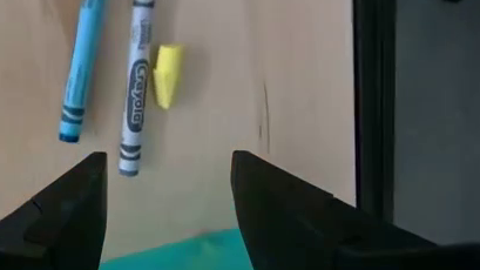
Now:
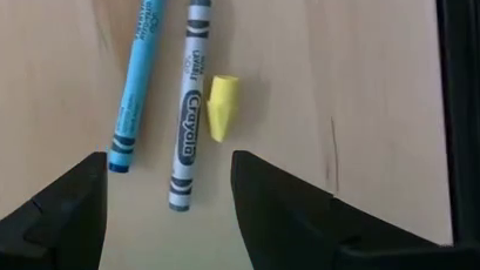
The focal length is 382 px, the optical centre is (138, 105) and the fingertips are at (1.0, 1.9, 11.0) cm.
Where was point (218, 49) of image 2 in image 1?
[164, 19]
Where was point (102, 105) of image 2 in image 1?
[48, 76]
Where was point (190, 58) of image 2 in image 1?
[138, 27]
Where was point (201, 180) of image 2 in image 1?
[148, 144]
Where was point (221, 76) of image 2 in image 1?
[166, 45]
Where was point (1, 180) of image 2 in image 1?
out of view
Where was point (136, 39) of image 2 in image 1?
[84, 8]
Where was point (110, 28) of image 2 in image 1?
out of view
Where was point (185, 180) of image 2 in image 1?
[134, 146]
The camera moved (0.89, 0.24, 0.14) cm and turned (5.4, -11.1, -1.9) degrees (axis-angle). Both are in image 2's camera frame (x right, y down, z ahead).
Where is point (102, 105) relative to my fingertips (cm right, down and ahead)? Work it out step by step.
Match in image 1: (48, 76)
Lens distortion: small
Corrected for the turn = (48, 76) rotated by (-5.4, 11.1, 1.9) degrees = (124, 111)
Disparity in x = 124 - 102 = 22 px
Pixels from centre = 124 - 138 = -14 px
Depth = (focal length · move right - pixels from centre · move ahead) / disparity = (382 · 0.89 - (-14) · 0.14) / 22 = (339.98 - (-1.96)) / 22 = 341.94 / 22 = 15.5 cm
Right of the camera = (x - centre x) · depth / focal length = (102 - 138) · 15.5 / 382 = -1.5 cm
Down from the camera = (y - centre y) · depth / focal length = (105 - 105) · 15.5 / 382 = 0.0 cm
From the fingertips = (right, down, depth) - fingertips = (-1.5, 0.0, 15.5) - (1.0, 1.9, 11.0) = (-2.5, -1.9, 4.5) cm
Between the fingers? no
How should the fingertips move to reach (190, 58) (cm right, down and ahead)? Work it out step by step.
Match in image 1: (138, 27)
Lens distortion: small
Corrected for the turn = (138, 27) rotated by (-5.4, 11.1, 1.9) degrees = (214, 64)
Disparity in x = 214 - 190 = 24 px
Pixels from centre = 214 - 138 = 76 px
Depth = (focal length · move right - pixels from centre · move ahead) / disparity = (382 · 0.89 - 76 · 0.14) / 24 = (339.98 - 10.64) / 24 = 329.34 / 24 = 13.7 cm
Right of the camera = (x - centre x) · depth / focal length = (190 - 138) · 13.7 / 382 = 1.9 cm
Down from the camera = (y - centre y) · depth / focal length = (58 - 105) · 13.7 / 382 = -1.7 cm
From the fingertips = (right, down, depth) - fingertips = (1.9, -1.7, 13.7) - (1.0, 1.9, 11.0) = (0.9, -3.6, 2.7) cm
Between the fingers? no
